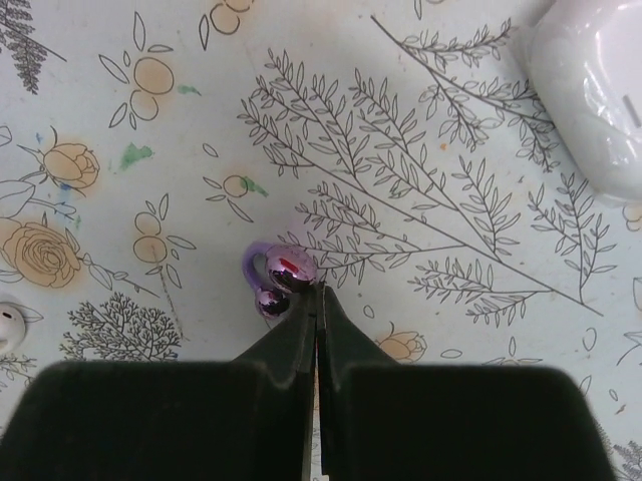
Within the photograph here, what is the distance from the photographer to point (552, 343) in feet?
0.518

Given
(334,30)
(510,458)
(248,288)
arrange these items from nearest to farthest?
1. (510,458)
2. (334,30)
3. (248,288)

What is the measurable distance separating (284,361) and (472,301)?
0.098 metres

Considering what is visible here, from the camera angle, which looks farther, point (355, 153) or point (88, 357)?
point (88, 357)

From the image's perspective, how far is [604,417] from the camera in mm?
171

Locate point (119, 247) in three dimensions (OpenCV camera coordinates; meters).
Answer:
(-0.076, 0.001, 0.147)

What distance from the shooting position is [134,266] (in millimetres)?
150

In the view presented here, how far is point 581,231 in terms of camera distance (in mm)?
141

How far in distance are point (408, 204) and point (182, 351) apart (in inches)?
4.31

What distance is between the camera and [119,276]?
152 mm

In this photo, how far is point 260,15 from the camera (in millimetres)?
119

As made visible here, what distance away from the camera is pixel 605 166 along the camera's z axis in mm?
111

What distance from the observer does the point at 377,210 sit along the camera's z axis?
14.0 centimetres

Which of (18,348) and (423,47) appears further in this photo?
(18,348)

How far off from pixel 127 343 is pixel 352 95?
5.21 inches

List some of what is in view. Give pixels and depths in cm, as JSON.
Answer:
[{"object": "white capsule", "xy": [592, 100], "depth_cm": 10.5}, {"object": "loose bud", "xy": [276, 282], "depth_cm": 14.2}]

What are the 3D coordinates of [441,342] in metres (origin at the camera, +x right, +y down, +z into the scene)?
(0.049, 0.039, 0.159)

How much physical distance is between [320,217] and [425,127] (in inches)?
1.84
